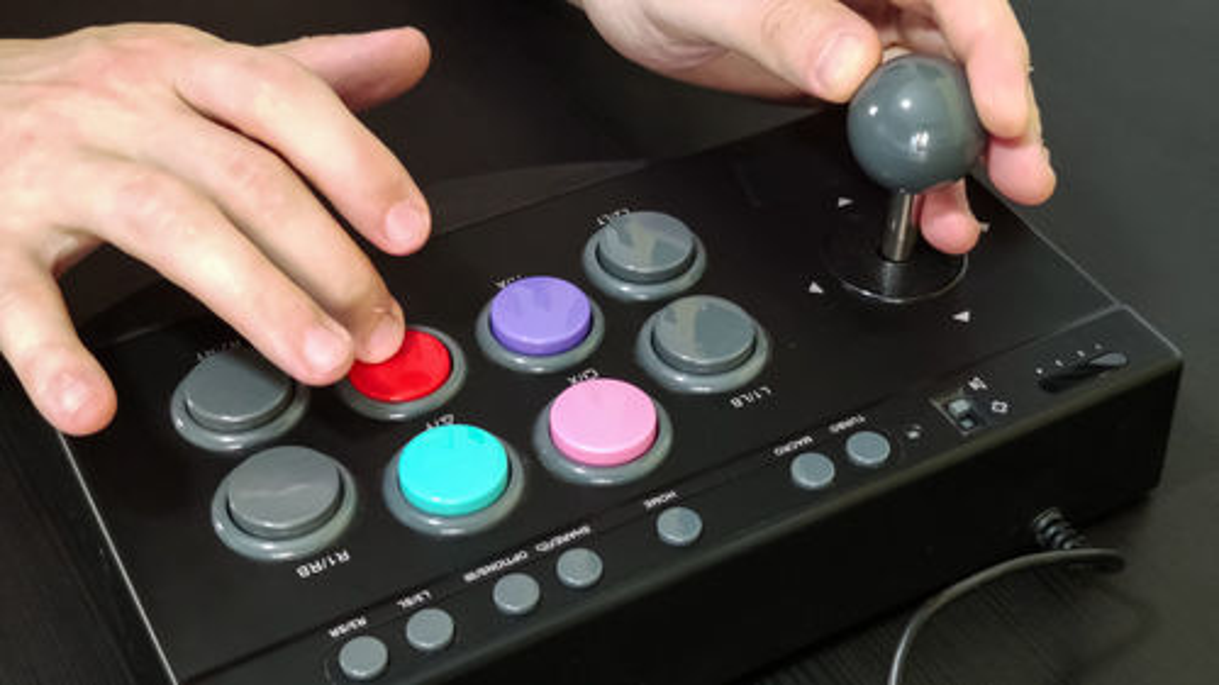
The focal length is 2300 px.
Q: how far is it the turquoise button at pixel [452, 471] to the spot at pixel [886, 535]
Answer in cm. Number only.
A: 10.1
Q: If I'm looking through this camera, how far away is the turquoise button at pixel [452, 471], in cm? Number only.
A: 52.1
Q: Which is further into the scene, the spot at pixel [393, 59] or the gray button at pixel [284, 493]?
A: spot at pixel [393, 59]
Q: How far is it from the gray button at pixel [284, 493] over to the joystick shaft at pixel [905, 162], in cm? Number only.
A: 16.3
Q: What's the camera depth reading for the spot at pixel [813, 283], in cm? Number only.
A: 57.7
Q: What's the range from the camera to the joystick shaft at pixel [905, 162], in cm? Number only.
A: 53.7
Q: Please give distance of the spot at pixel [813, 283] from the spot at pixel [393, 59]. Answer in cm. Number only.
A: 13.7
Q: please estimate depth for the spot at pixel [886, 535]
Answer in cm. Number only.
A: 53.2
